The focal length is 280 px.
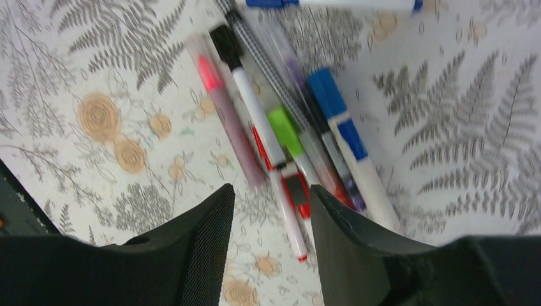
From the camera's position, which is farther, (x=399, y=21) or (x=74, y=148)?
(x=74, y=148)

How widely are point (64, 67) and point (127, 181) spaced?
106 mm

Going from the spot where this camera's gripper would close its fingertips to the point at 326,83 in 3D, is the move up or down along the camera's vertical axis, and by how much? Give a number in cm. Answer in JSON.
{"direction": "up", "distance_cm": 6.3}

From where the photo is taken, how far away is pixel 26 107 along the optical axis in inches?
9.41

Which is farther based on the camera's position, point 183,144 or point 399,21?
point 183,144

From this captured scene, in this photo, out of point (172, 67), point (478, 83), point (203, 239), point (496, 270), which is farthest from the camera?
point (172, 67)

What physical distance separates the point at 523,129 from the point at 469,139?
0.095 feet

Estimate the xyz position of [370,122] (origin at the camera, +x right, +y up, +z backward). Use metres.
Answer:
(0.065, 0.023, -0.183)

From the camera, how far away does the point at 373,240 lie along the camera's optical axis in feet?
0.245

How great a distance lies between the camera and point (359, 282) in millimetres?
64

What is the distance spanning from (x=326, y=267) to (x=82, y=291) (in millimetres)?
84

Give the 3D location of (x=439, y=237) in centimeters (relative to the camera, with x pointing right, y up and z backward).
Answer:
(11.4, -5.6, -18.8)

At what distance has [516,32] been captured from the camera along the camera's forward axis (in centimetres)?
15.8

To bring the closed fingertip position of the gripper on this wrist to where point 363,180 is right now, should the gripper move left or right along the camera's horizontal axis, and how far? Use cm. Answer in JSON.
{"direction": "right", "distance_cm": 5.9}

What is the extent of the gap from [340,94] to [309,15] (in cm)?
5.6

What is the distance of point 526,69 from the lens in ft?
0.524

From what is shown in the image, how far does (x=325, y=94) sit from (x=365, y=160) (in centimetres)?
5.0

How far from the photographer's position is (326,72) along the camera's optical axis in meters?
0.172

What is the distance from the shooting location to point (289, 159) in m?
0.198

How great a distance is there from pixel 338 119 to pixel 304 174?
4.4 cm

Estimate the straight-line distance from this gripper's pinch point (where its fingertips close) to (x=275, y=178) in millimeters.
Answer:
52

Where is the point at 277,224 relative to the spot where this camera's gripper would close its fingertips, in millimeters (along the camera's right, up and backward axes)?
(4, -34, -62)

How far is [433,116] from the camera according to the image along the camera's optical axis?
0.572ft

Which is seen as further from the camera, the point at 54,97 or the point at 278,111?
the point at 54,97

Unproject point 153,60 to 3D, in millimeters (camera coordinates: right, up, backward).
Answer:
(-90, 72, -207)

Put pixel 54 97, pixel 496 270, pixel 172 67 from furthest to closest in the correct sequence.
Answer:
pixel 54 97 → pixel 172 67 → pixel 496 270

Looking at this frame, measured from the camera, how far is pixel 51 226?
0.260 meters
